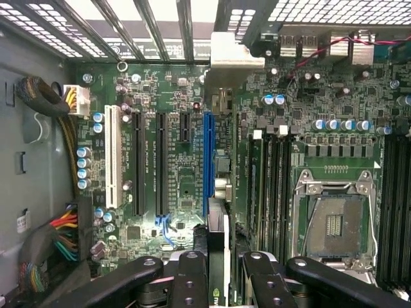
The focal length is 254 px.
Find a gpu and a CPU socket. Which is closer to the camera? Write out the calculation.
Gpu: at (219, 247), depth ≈ 12.8 cm
CPU socket: at (334, 224), depth ≈ 23.1 cm
Compare the depths: 12.8 < 23.1
Answer: gpu
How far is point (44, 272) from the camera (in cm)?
16.4
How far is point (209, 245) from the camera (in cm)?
12.8
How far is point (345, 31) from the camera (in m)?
0.19
